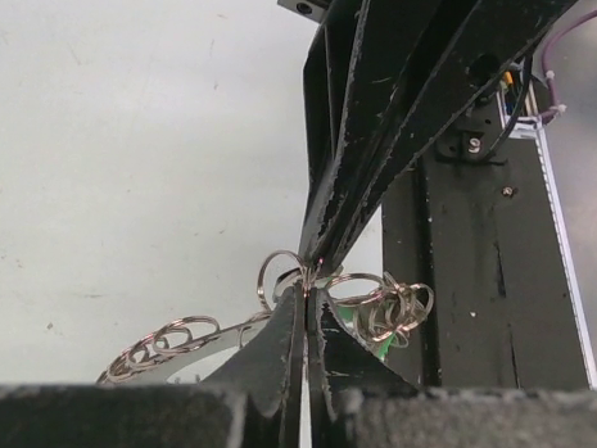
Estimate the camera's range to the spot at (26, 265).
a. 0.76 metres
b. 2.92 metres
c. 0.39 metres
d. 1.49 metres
c. 0.39 metres
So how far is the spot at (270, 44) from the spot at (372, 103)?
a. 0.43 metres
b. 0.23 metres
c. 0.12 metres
a. 0.43 metres
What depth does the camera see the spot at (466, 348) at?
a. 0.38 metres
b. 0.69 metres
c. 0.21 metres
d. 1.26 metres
a. 0.38 metres
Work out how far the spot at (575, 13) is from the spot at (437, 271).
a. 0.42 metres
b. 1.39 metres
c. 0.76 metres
a. 0.42 metres
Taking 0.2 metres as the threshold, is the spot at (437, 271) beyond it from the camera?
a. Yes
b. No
a. Yes
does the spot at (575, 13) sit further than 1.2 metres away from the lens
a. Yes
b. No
b. No
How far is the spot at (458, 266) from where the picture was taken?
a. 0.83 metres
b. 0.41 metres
b. 0.41 metres
